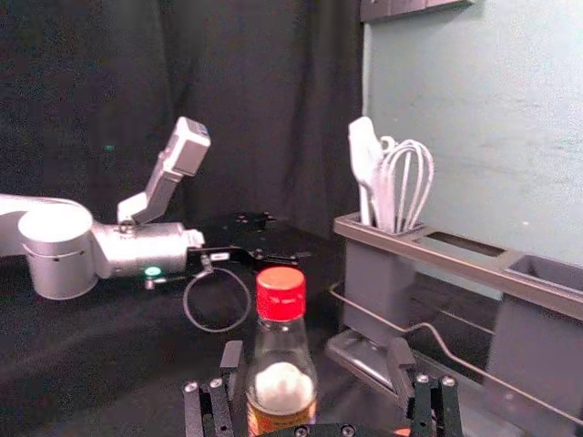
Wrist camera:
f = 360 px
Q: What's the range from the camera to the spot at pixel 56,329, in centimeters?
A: About 45.9 centimeters
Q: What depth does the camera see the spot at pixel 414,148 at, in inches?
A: About 12.4 inches
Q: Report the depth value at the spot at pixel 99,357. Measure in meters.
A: About 0.411 meters
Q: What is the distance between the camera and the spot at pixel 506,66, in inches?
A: About 27.8 inches
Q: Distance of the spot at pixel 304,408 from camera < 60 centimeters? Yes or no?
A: Yes
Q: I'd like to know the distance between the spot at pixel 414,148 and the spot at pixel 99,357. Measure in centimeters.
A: About 40.8 centimeters
